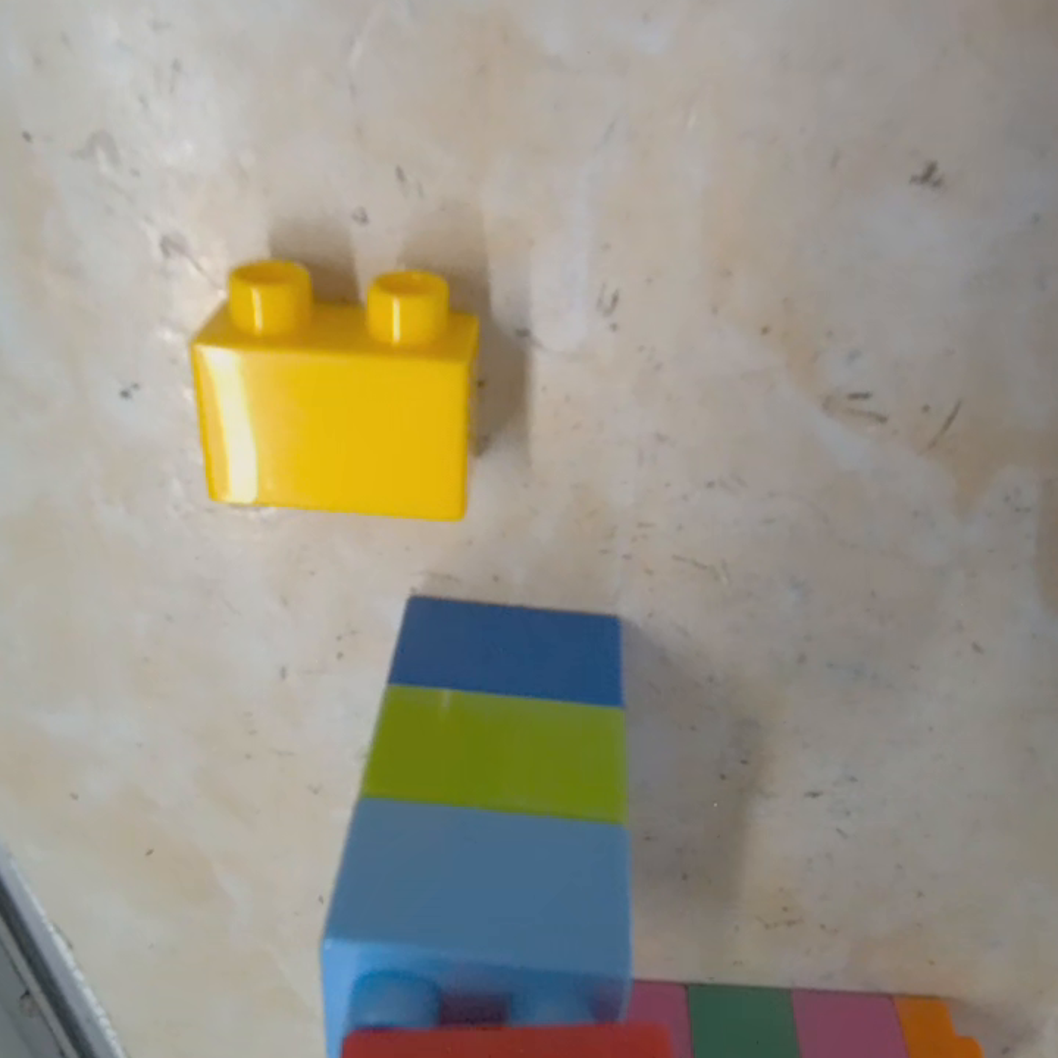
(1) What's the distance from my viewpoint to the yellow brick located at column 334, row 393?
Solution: 114 mm
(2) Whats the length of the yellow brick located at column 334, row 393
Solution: 32 mm
